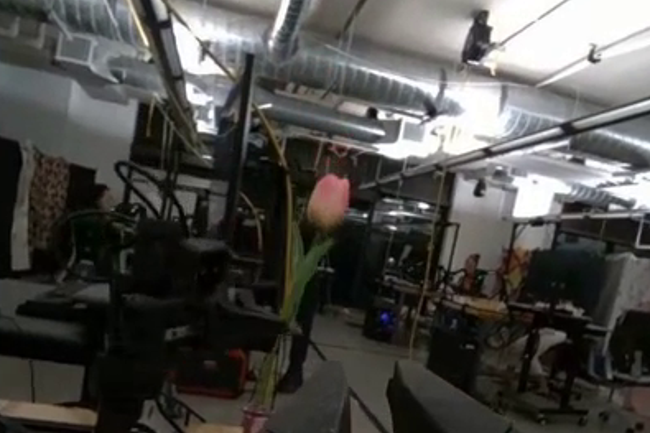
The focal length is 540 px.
How deep is the bloom @ (329, 196) relative to the fingertips, in the gripper's pointing direction?
A: 80 cm
B: 38 cm
C: 18 cm

B: 38 cm

Does the extended centerline of the gripper come within 2 cm of the bloom @ (329, 196)?
A: No
B: Yes

A: No

